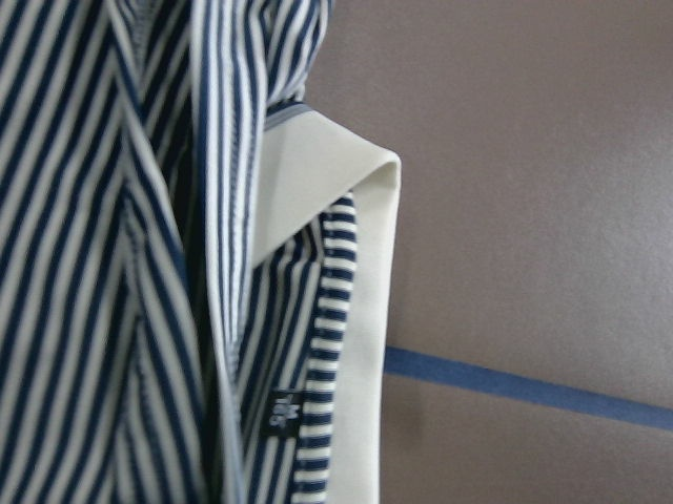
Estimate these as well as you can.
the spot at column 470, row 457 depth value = 7 inches.
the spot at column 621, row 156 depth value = 10 inches.
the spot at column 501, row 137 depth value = 9 inches.
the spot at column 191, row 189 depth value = 6 inches.
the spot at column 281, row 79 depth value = 6 inches.
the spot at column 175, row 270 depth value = 5 inches.
